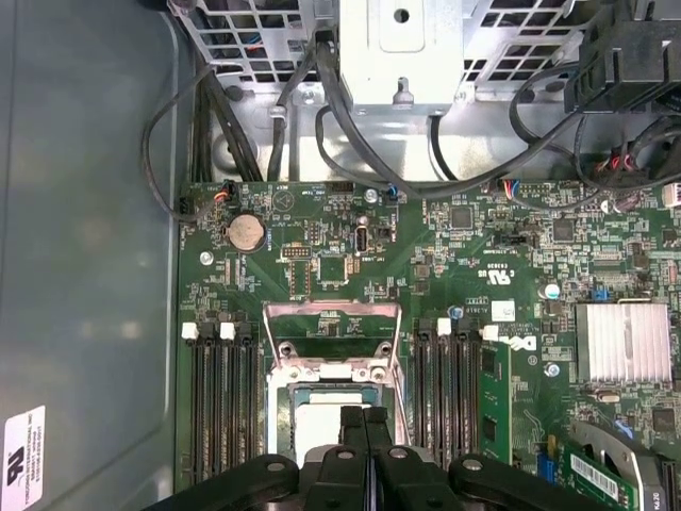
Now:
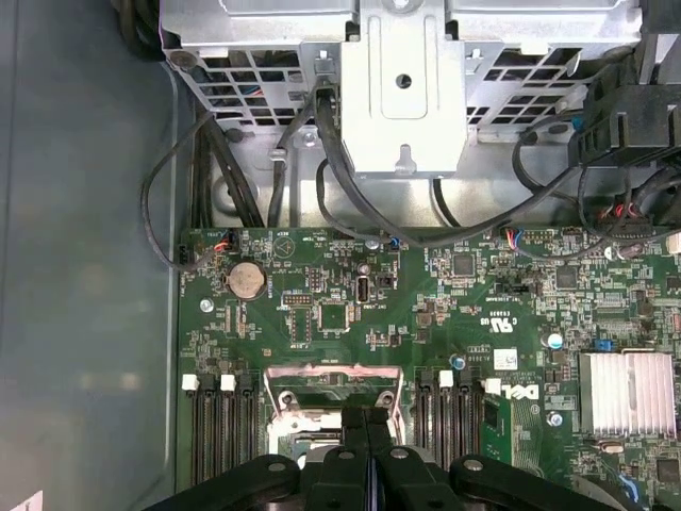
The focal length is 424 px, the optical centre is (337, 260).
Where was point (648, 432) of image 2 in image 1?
[644, 382]
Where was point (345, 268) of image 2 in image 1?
[344, 221]
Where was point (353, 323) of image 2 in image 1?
[352, 275]
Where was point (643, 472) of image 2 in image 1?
[639, 421]
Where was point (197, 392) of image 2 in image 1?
[196, 341]
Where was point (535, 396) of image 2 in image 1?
[533, 347]
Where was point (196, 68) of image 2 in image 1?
[196, 11]
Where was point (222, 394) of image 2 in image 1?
[222, 343]
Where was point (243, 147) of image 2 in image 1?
[243, 106]
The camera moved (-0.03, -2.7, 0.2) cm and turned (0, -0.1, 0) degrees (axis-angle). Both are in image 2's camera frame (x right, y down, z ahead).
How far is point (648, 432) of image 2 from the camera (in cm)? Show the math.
Same point in image 1: (644, 382)
Lens distortion: small
With the camera's turn undone = (644, 382) rotated by (0, 0.1, 0) degrees = (645, 382)
Parallax in y = 382 − 432 = -50 px
Pixels from centre = 382 − 260 = 122 px
Depth = (focal length × move down − pixels from centre × move ahead) ÷ parallax = (424 × (-2.7) − 122 × 0.2) ÷ (-50) = (-1144.8 − 24.4) ÷ (-50) = -1169.2 ÷ (-50) = 23.4 cm
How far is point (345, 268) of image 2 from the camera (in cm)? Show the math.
Same point in image 1: (344, 221)
Lens distortion: small
With the camera's turn undone = (344, 221) rotated by (0, 0.1, 0) degrees = (345, 221)
Parallax in y = 221 − 268 = -47 px
Pixels from centre = 221 − 260 = -39 px
Depth = (focal length × move down − pixels from centre × move ahead) ÷ parallax = (424 × (-2.7) − (-39) × 0.2) ÷ (-47) = (-1144.8 − (-7.8)) ÷ (-47) = -1137 ÷ (-47) = 24.2 cm
